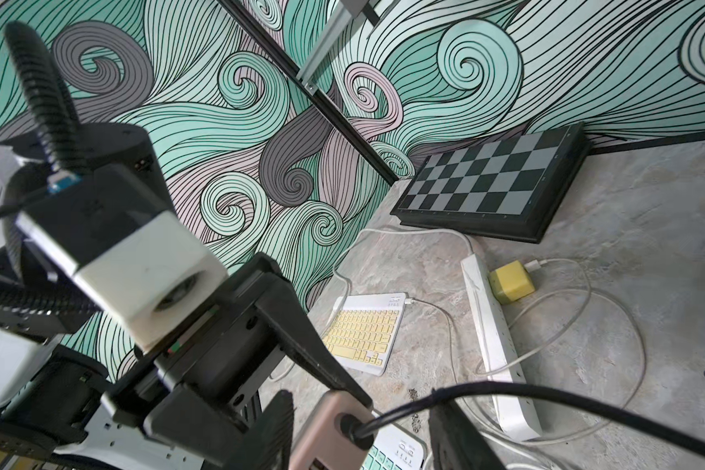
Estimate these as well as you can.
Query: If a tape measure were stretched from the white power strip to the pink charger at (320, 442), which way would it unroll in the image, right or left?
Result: Left
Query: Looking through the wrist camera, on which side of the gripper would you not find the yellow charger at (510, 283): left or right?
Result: Left
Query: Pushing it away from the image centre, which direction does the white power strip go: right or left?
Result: Right
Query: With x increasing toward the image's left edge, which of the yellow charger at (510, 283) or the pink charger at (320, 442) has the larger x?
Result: The pink charger
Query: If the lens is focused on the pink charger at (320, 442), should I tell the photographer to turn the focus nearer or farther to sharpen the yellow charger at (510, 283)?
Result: Farther
